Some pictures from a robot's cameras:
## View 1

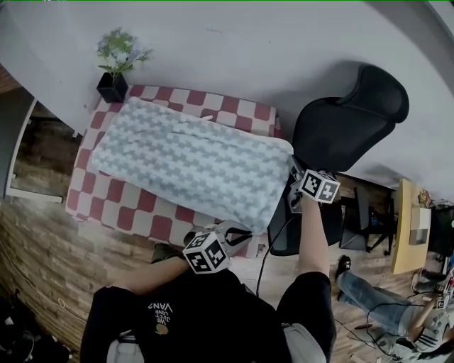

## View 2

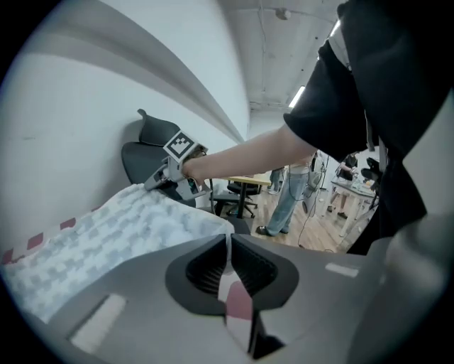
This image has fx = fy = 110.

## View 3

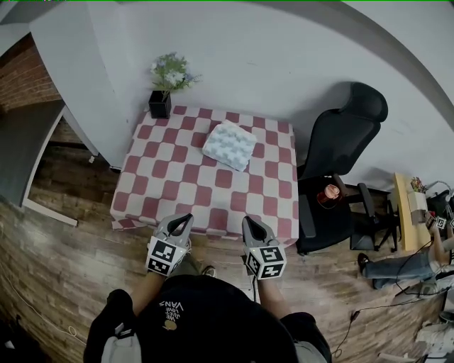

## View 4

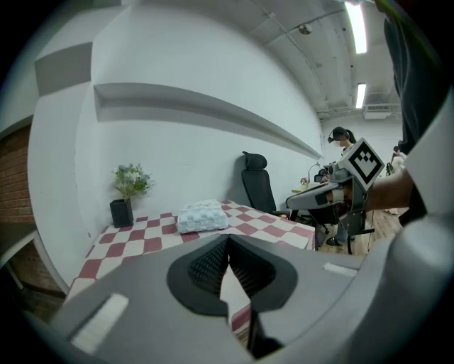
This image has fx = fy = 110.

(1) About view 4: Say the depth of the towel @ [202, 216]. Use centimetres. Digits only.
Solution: 39
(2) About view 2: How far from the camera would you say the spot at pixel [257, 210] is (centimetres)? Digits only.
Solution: 193
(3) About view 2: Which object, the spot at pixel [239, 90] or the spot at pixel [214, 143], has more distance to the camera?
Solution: spot at pixel [239, 90]
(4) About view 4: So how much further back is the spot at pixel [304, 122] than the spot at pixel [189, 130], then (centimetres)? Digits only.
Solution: 100
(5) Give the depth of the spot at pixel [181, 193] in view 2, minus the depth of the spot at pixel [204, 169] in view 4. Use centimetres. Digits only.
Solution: -53
